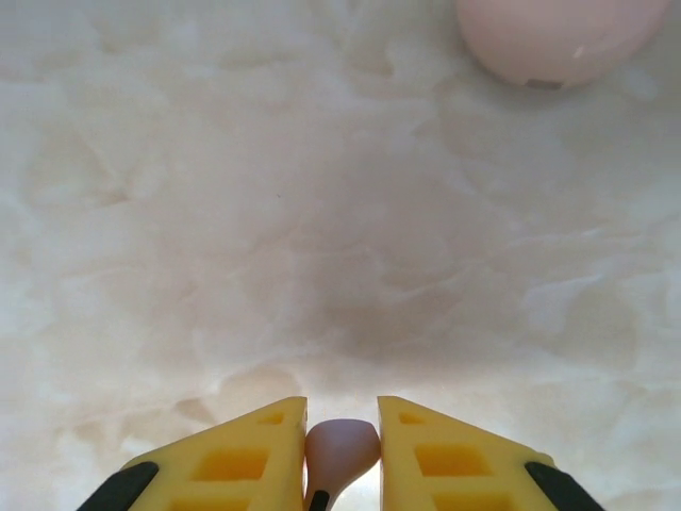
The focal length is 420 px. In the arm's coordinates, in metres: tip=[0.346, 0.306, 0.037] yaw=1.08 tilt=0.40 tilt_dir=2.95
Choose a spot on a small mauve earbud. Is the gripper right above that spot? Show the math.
Small mauve earbud: at (341, 447)
Going straight down, the gripper lands at: (343, 418)
Error right in the image ≈ 0.001 m
Error up in the image ≈ -0.003 m
Image right, in the arm's axes = (cos(yaw), sin(yaw)) = (cos(1.08), sin(1.08)) = (0.471, 0.882)
Image up, in the arm's axes = (-sin(yaw), cos(yaw)) = (-0.882, 0.471)
Move = error right × image right + error up × image up = 0.001 × (0.471, 0.882) + (-0.003) × (-0.882, 0.471) = (0.003, -0.001) m
Goal = tip + move = (0.346, 0.306) + (0.003, -0.001) = (0.349, 0.305) m
Length of the move = √(0.003² + (-0.001)²) = 0.003 m
Lined up (within 0.02 m)? 0.003 < 0.02, so yes
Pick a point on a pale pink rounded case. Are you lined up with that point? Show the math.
Pale pink rounded case: at (559, 37)
Going straight down, the gripper lands at: (343, 418)
Error right in the image ≈ 0.048 m
Error up in the image ≈ 0.086 m
Image right, in the arm's axes = (cos(yaw), sin(yaw)) = (cos(1.08), sin(1.08)) = (0.471, 0.882)
Image up, in the arm's axes = (-sin(yaw), cos(yaw)) = (-0.882, 0.471)
Move = error right × image right + error up × image up = 0.048 × (0.471, 0.882) + 0.086 × (-0.882, 0.471) = (-0.053, 0.083) m
Goal = tip + move = (0.346, 0.306) + (-0.053, 0.083) = (0.293, 0.389) m
Length of the move = √((-0.053)² + 0.083²) = 0.098 m
Lined up (within 0.02 m)? 0.098 ≥ 0.02, so no
